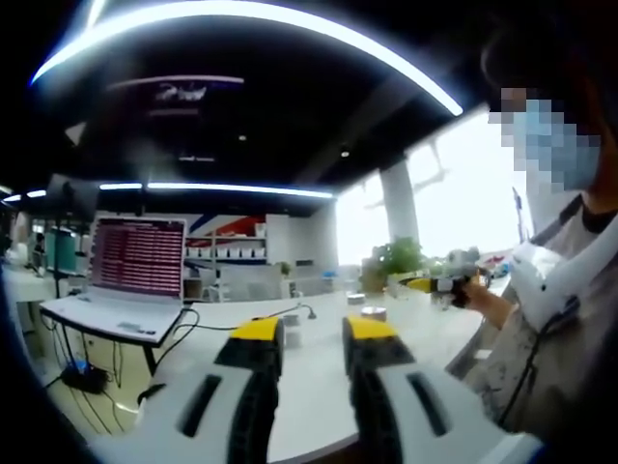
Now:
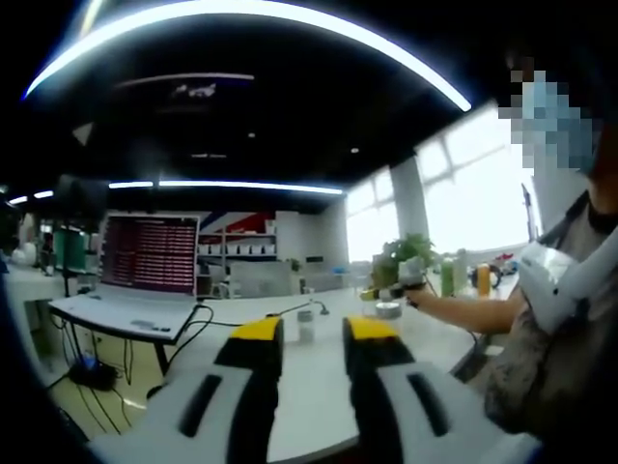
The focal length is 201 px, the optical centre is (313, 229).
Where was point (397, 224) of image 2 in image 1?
[387, 228]
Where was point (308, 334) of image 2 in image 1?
[295, 339]
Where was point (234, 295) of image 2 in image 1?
[223, 298]
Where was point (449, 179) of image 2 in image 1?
[439, 182]
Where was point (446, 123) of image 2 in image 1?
[437, 126]
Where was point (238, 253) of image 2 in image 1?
[229, 257]
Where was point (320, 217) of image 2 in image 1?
[310, 220]
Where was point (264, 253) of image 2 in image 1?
[254, 257]
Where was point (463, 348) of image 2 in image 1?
[453, 350]
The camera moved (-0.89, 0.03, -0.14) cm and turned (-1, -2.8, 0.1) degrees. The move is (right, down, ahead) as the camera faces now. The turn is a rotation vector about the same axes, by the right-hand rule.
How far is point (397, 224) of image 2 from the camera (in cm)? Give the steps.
Match in image 1: (387, 228)
Lens distortion: small
Corrected for the turn = (387, 228) rotated by (1, 2.8, -0.1) degrees = (398, 224)
Shift in x = 398 - 397 = 1 px, too small to triangulate
Depth ≈ 336.6 cm
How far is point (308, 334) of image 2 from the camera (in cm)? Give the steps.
Match in image 1: (295, 339)
Lens distortion: too large to triangulate
Depth ≈ 48.7 cm
